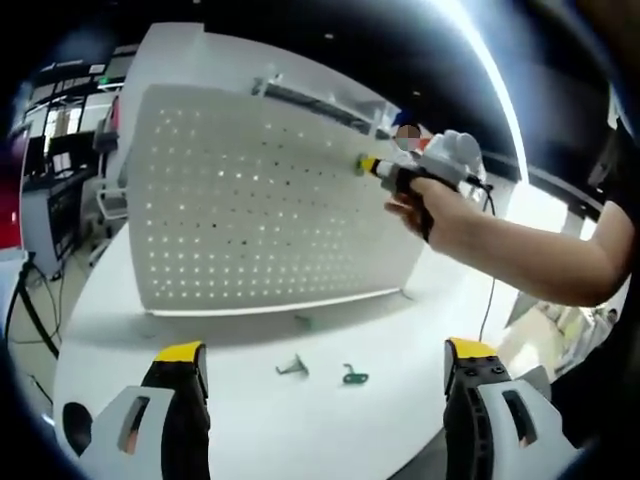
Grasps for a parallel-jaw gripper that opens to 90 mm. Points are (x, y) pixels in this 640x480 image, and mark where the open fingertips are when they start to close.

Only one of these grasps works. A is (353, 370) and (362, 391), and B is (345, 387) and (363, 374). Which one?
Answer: A

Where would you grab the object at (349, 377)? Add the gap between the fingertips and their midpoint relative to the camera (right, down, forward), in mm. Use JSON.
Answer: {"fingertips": [[354, 369], [354, 391]], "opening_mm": 47, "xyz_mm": [51, 224, 298]}

